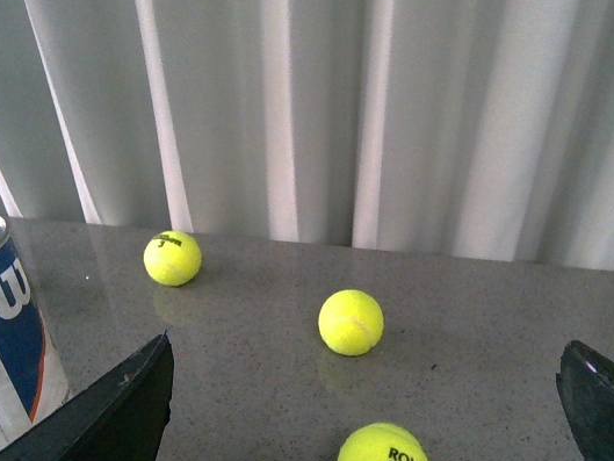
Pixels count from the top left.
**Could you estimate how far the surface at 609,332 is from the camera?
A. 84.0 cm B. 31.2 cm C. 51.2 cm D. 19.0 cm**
C

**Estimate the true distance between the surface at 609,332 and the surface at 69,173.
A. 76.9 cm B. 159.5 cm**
A

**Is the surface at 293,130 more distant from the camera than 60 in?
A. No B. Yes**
A

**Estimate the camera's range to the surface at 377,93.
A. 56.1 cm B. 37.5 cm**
A

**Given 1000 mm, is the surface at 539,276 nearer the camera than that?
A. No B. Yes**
B

